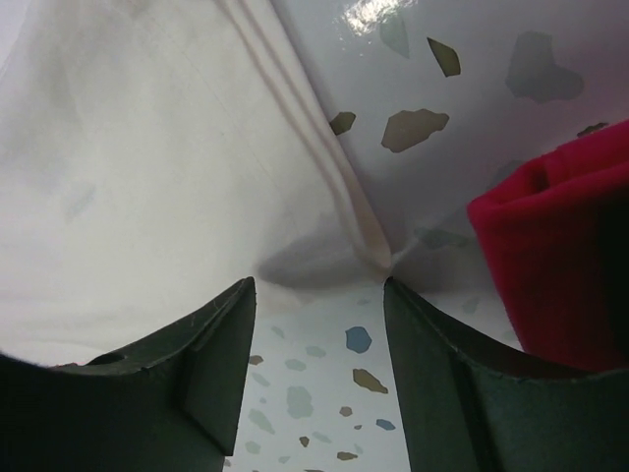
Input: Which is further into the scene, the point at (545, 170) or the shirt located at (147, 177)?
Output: the shirt located at (147, 177)
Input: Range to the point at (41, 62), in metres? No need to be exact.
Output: 0.15 metres
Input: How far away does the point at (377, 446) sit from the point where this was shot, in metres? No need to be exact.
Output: 0.21 metres
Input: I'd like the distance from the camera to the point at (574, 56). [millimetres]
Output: 99 millimetres
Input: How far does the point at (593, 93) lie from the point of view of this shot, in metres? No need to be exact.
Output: 0.10 metres
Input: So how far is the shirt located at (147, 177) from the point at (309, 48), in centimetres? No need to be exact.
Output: 9 centimetres
